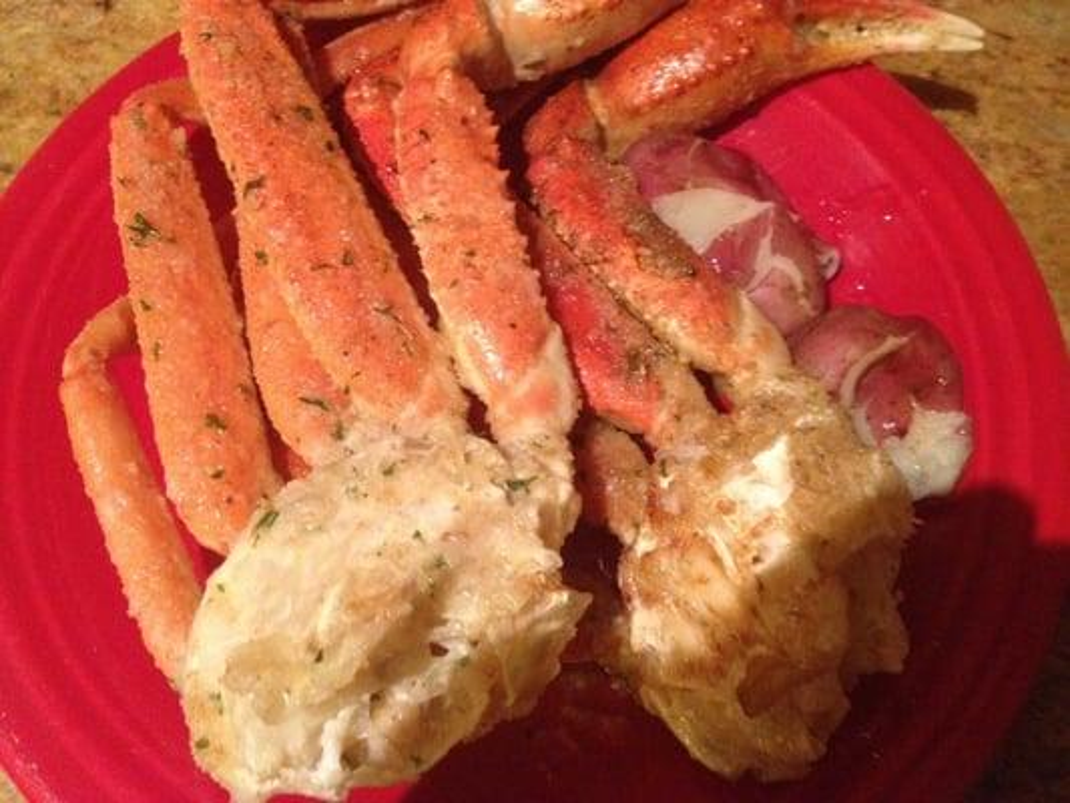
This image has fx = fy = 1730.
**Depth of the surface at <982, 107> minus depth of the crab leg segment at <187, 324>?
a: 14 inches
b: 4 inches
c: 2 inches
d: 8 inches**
b

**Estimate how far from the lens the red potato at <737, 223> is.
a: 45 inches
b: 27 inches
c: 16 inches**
c

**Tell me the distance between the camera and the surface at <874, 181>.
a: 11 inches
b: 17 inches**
b

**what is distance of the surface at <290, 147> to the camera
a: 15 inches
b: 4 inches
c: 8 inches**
a

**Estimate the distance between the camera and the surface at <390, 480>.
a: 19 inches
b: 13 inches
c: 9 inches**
b

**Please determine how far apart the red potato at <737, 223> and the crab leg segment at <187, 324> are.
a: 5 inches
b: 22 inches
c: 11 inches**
a

